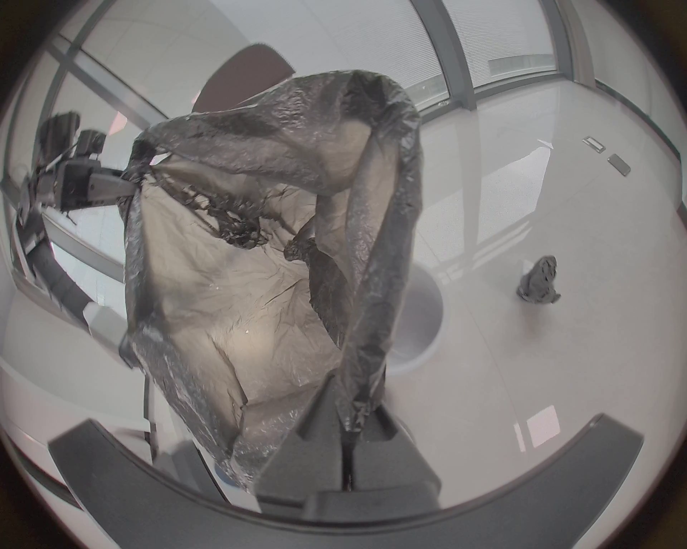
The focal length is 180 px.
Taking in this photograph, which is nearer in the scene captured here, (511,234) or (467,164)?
(511,234)

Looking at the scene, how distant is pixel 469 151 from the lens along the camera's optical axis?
25.27 inches

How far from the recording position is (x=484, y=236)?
0.494 meters

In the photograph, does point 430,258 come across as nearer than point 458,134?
Yes

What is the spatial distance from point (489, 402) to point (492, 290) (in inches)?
11.61

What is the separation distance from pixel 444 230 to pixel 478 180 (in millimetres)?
280

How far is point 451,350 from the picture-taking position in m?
0.429

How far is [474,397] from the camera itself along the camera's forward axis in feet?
1.141

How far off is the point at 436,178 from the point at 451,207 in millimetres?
181

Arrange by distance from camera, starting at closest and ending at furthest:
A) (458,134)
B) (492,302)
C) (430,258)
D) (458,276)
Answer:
(492,302), (458,276), (430,258), (458,134)

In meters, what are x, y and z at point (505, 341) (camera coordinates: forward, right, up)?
(0.362, 0.417, -0.170)

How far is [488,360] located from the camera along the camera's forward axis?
368mm

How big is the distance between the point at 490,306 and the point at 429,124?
3.559 ft

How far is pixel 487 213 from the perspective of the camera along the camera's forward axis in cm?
51.2

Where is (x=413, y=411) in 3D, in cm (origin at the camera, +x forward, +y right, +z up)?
(40.8, 19.1, -36.4)

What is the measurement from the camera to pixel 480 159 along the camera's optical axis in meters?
0.597

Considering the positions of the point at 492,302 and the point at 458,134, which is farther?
the point at 458,134

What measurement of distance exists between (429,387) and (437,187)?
71.6 centimetres

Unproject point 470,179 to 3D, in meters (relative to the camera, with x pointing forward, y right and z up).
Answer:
(0.594, 0.507, 0.380)

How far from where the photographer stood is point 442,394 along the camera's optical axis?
0.393 m

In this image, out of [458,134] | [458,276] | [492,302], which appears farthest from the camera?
[458,134]

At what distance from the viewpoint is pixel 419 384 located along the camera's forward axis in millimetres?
433

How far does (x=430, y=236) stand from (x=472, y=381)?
1.523 feet
